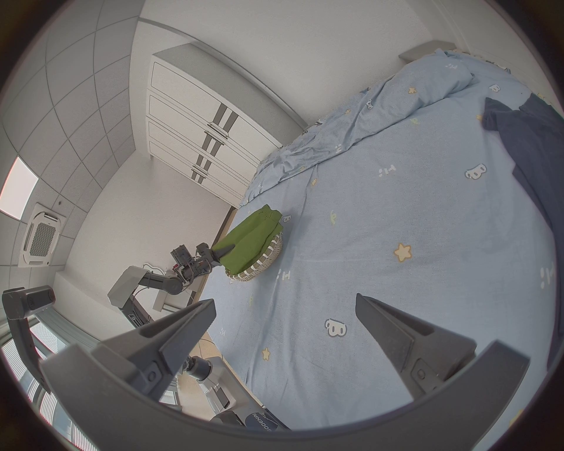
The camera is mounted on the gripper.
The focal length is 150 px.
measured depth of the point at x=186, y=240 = 10.0 feet
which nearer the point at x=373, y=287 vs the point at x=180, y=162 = the point at x=373, y=287
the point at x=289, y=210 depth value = 2.1 feet
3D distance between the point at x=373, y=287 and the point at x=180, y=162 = 8.1 feet
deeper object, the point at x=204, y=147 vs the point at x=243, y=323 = the point at x=204, y=147
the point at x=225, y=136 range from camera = 4.3 feet
